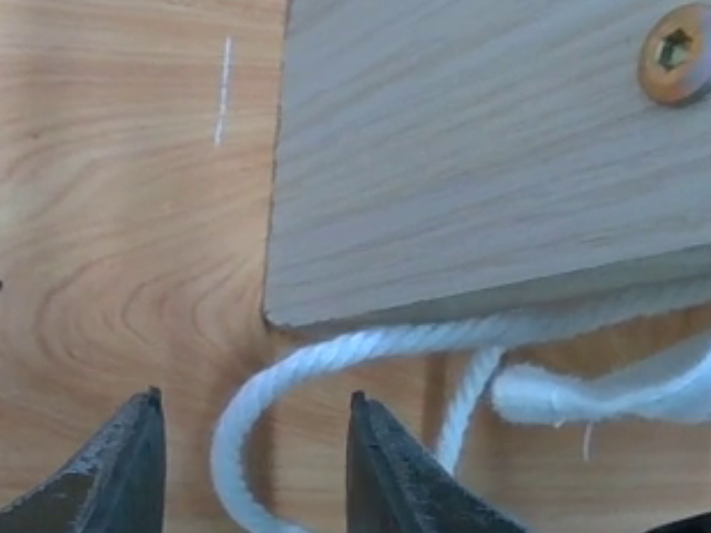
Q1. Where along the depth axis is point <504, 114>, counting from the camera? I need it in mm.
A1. Estimated at 146 millimeters.

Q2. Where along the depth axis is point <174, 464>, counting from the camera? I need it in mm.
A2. Estimated at 178 millimeters.

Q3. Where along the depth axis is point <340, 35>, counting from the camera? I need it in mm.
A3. Estimated at 189 millimeters.

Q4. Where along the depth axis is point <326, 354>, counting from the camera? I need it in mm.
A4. Estimated at 182 millimeters.

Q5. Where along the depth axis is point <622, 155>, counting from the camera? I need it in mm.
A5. Estimated at 126 millimeters.

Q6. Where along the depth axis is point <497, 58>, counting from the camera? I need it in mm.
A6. Estimated at 150 millimeters.

